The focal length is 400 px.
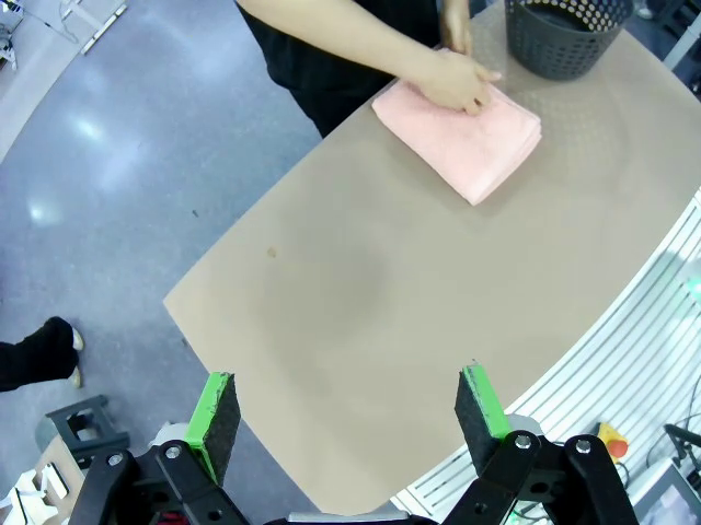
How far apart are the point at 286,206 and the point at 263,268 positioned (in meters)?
0.128

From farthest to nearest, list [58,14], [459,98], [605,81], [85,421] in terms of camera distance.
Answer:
[58,14]
[85,421]
[605,81]
[459,98]

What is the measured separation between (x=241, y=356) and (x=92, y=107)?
7.892ft

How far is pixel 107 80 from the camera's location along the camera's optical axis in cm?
212.6

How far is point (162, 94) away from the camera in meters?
1.976

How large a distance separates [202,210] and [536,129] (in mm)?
1575

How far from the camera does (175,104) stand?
1939mm

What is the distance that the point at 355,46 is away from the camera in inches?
19.82

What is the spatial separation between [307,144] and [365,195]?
1109mm

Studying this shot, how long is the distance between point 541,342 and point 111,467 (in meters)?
0.676

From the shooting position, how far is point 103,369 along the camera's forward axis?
184.5 cm

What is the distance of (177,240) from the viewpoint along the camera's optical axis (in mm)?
1810

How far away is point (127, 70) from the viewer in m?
2.090

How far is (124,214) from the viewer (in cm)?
191.3

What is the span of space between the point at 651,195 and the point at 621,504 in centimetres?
77.4

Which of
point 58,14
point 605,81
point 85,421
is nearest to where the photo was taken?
point 605,81

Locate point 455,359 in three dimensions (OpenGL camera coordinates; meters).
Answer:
(0.181, -0.156, -0.657)

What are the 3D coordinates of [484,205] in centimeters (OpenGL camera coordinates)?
(24.0, 11.4, -67.7)

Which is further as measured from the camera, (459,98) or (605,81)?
(605,81)

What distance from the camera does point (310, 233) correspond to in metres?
0.737

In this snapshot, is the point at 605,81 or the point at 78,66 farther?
the point at 78,66

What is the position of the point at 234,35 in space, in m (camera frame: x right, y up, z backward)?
(-0.652, 1.325, -1.920)

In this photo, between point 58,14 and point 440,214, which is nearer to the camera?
point 440,214
